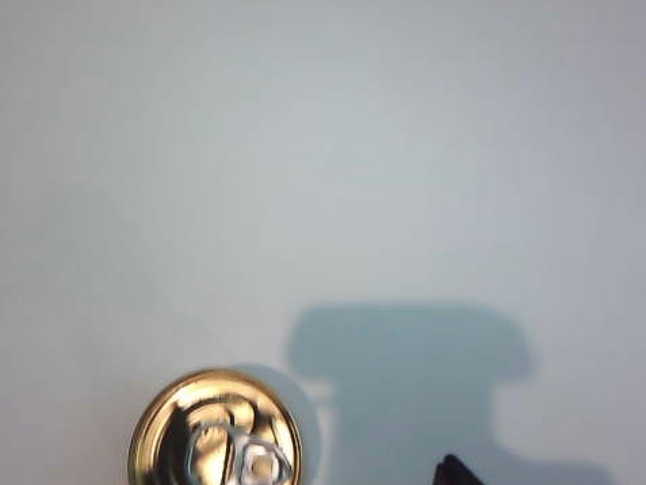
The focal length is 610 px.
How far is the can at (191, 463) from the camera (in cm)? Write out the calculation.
Physical size ≈ 5.3 cm
Edge pixels: (129, 463), (301, 463)
Size in the image = 301 - 129 = 172 px
Distance = focal length × physical size / size in the image = 610 × 5.3 / 172 = 18.8 cm
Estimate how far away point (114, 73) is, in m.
0.282
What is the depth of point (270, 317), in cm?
23.8
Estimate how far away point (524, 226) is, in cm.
23.9
